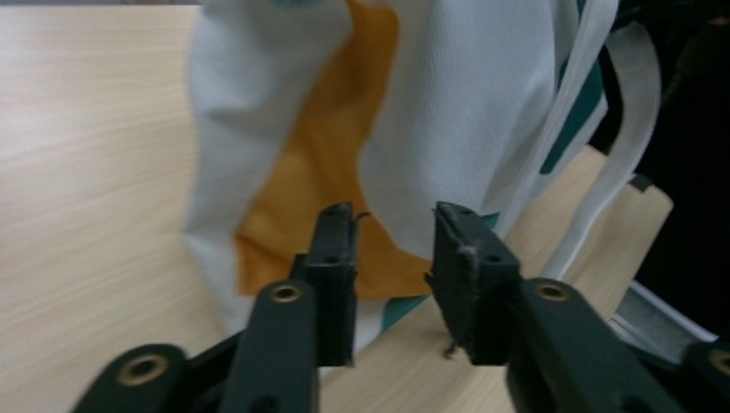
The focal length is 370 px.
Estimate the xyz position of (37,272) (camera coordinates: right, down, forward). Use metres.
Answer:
(-0.184, 0.038, 0.209)

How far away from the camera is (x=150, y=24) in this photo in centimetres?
45.0

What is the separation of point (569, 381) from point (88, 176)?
31.4cm

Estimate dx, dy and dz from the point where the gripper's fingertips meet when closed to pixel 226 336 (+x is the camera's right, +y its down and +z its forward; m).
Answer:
(-0.089, 0.068, 0.099)

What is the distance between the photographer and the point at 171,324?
20.8 centimetres

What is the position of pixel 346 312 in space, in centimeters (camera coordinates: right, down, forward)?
(-0.3, 2.2, 7.5)

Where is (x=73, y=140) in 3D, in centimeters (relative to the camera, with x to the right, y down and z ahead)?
(-22.5, -5.1, 28.6)

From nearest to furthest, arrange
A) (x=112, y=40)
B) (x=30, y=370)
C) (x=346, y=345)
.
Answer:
(x=346, y=345) < (x=30, y=370) < (x=112, y=40)

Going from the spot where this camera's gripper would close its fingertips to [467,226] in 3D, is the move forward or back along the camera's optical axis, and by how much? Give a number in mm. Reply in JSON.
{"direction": "back", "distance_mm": 23}

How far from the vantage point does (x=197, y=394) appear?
0.06 metres

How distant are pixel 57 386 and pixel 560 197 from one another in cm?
45.0

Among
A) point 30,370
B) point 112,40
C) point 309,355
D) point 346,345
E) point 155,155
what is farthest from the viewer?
point 112,40

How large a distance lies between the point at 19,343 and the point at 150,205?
0.348 feet

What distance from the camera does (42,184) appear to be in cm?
25.0

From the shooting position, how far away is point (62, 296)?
0.20m

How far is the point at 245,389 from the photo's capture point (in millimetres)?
50

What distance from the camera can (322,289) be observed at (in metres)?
0.07

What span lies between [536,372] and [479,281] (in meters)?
0.02

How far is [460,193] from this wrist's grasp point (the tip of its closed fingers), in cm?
5.7

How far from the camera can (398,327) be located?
243 millimetres

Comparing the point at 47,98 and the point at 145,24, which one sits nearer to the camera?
the point at 47,98

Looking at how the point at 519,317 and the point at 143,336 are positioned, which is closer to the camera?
the point at 519,317

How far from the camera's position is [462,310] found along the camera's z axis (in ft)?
0.26

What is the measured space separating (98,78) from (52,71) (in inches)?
1.45

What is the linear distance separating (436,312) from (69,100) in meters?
0.35

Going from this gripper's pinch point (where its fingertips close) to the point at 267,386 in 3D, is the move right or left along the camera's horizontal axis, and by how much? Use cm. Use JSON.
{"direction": "left", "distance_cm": 2.4}

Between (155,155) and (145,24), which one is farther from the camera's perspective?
(145,24)
